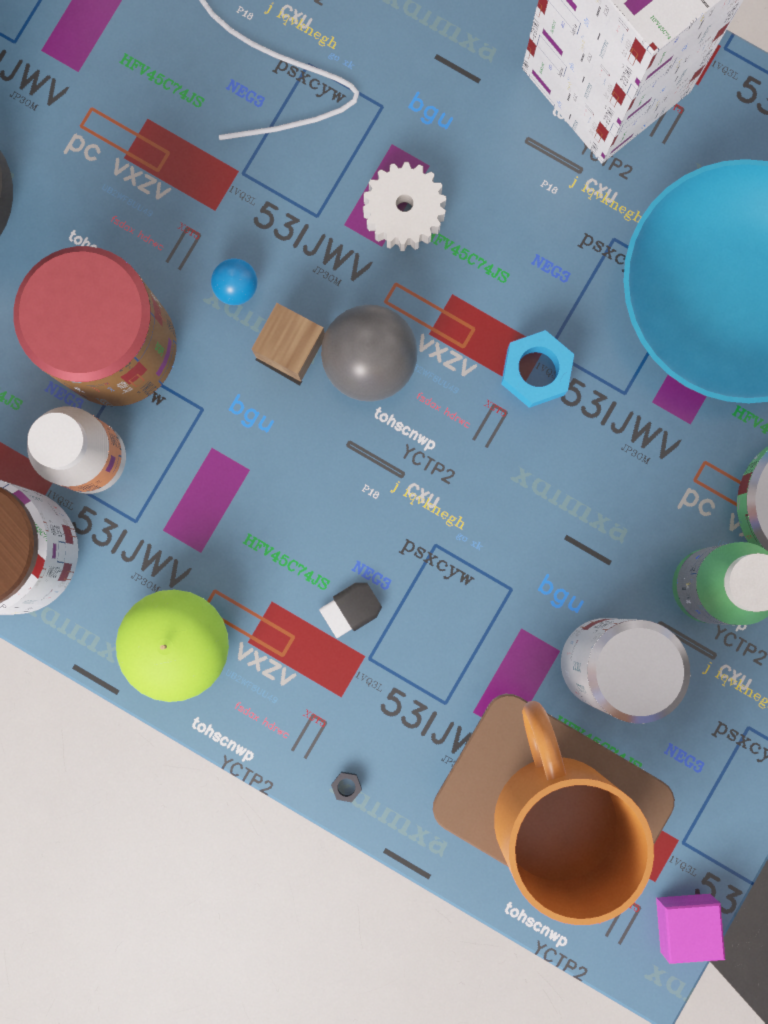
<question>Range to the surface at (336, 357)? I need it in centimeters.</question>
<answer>88.8 centimeters</answer>
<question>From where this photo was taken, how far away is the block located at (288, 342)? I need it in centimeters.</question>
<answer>90.7 centimeters</answer>
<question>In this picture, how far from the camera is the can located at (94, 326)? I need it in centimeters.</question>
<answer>82.9 centimeters</answer>
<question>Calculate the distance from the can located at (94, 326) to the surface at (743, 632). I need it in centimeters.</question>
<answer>42.0 centimeters</answer>
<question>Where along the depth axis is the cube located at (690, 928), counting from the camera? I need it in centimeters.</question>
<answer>88.4 centimeters</answer>
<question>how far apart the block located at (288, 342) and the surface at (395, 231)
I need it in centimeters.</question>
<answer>9.4 centimeters</answer>
